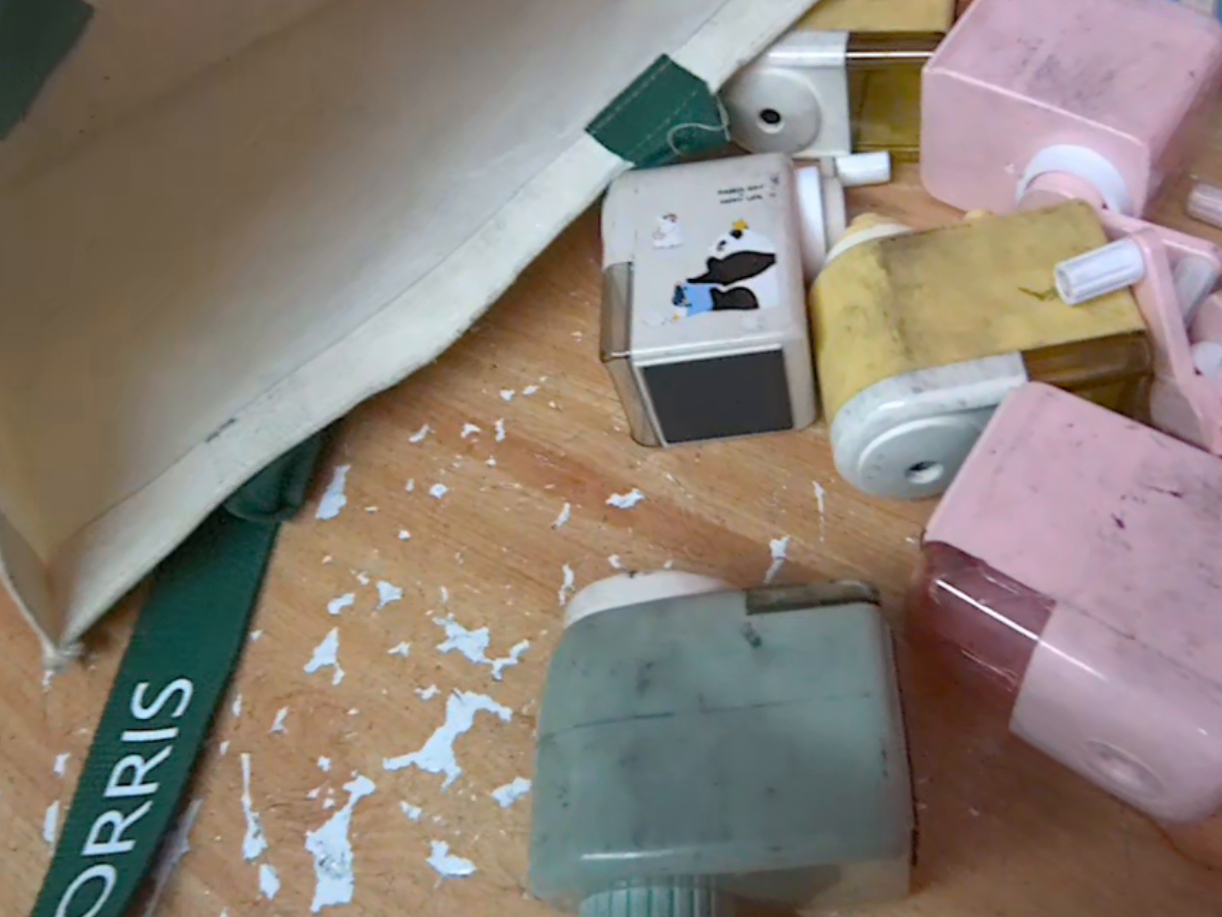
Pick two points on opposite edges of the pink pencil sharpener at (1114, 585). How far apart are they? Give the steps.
Physical size ≈ 7.3 cm
Opposite edges: (1049, 753), (1172, 439)
Size in the image = sqrt((1172 - 1049)^2 + (753 - 439)^2) = 337 px
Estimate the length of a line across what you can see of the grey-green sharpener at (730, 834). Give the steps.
Physical size ≈ 7.9 cm
Opposite edges: (532, 823), (911, 845)
Size in the image = sqrt((911 - 532)^2 + (845 - 823)^2) = 380 px
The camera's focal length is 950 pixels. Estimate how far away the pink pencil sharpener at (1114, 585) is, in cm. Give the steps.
Distance = focal length * physical size / size in the image = 950 * 7.3 / 337 = 20.6 cm
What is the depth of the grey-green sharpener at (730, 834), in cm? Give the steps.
Distance = focal length * physical size / size in the image = 950 * 7.9 / 380 = 19.8 cm
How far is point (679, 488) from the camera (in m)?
0.30
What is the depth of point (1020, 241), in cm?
27.0
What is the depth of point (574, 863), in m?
0.20
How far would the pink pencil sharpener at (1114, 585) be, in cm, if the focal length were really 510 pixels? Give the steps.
Distance = focal length * physical size / size in the image = 510 * 7.3 / 337 = 11.0 cm
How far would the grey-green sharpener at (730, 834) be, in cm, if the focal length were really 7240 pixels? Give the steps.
Distance = focal length * physical size / size in the image = 7240 * 7.9 / 380 = 150.5 cm
